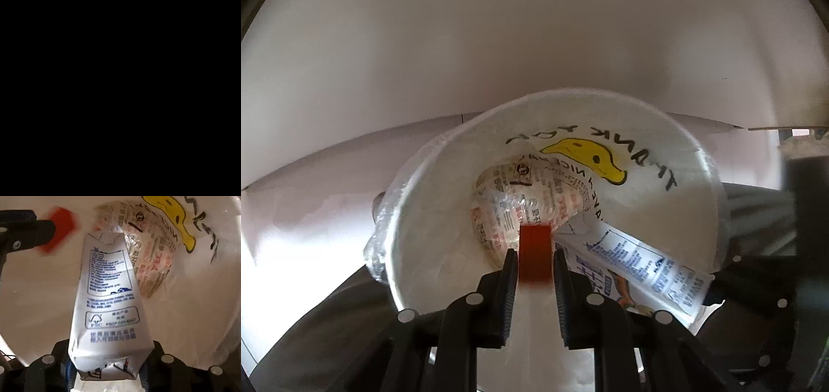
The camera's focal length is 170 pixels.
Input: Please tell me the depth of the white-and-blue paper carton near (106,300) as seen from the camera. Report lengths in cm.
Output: The white-and-blue paper carton near (106,300) appears at a camera distance of 8.3 centimetres.
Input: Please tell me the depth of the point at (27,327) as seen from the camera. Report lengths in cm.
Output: The point at (27,327) appears at a camera distance of 17.4 centimetres.
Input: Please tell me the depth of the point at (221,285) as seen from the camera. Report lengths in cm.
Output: The point at (221,285) appears at a camera distance of 13.2 centimetres.
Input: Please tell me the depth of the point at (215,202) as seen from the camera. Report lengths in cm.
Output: The point at (215,202) appears at a camera distance of 10.0 centimetres.
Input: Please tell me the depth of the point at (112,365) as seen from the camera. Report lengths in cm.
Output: The point at (112,365) appears at a camera distance of 7.3 centimetres.
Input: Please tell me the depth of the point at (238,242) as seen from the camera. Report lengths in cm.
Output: The point at (238,242) appears at a camera distance of 9.6 centimetres.
